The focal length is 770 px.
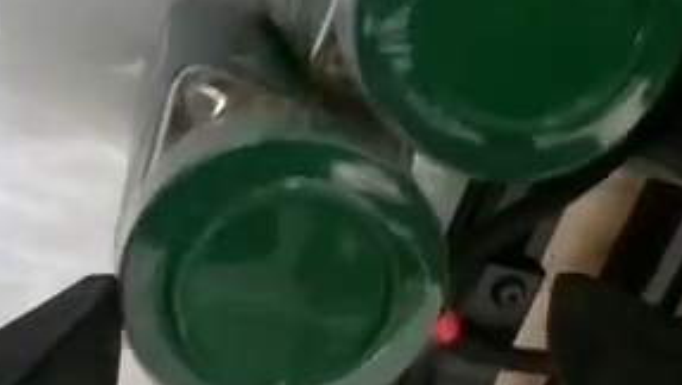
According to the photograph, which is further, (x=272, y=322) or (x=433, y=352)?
(x=433, y=352)

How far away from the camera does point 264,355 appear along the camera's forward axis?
0.108 meters

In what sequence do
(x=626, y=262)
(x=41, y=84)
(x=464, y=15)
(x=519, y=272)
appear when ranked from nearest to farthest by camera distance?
(x=464, y=15) < (x=41, y=84) < (x=519, y=272) < (x=626, y=262)

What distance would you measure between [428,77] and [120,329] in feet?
0.171

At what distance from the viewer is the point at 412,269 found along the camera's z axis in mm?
108

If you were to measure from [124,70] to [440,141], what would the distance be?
0.395 feet

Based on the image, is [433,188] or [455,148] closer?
[455,148]

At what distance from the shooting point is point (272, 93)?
0.395 feet

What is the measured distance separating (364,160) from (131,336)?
0.040 m

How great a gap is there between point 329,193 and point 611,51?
4.0 cm

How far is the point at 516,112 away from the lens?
0.326ft

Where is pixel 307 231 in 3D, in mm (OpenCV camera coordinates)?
(-5, 5, 103)

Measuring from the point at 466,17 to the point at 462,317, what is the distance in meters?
0.137

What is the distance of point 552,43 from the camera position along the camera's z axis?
0.097 metres

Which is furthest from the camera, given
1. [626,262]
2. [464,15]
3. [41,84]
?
[626,262]

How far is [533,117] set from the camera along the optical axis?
3.95 inches

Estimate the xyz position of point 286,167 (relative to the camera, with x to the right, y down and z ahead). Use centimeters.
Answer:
(-0.7, -0.3, 10.0)

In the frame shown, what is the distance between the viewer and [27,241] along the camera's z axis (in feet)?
0.681

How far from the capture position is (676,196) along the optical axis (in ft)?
0.764

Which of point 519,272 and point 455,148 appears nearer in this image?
point 455,148

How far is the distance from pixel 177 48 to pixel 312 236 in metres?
0.065

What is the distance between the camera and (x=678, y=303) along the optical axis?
0.239 metres

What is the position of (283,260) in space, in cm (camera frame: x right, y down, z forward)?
(-0.8, 0.9, 10.4)
